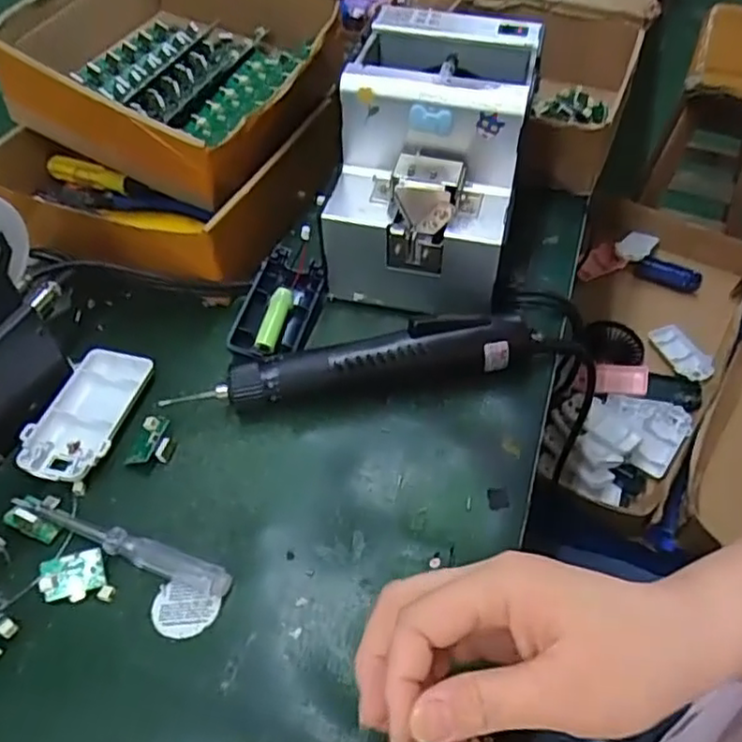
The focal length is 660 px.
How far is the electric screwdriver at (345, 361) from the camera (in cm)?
43.2
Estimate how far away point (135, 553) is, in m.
0.356
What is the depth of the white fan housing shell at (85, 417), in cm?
41.5
